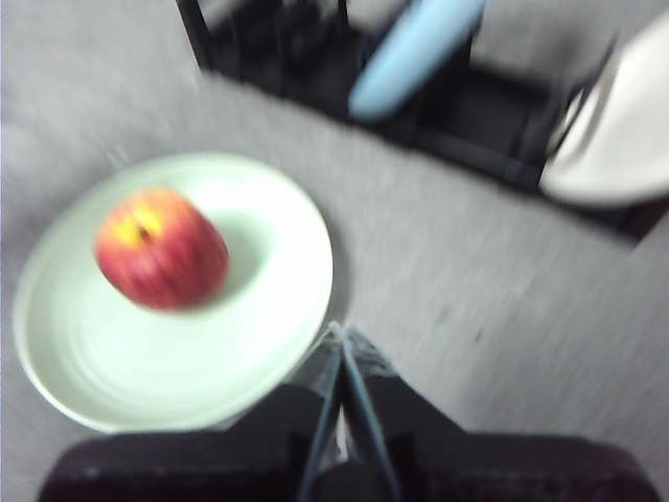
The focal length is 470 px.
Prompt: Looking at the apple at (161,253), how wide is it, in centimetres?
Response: Roughly 7.6cm.

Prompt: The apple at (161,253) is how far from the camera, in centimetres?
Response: Maybe 25.7cm.

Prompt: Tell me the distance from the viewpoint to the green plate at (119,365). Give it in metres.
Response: That's 0.291m.

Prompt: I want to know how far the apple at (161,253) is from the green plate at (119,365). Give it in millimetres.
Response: About 86mm apart.

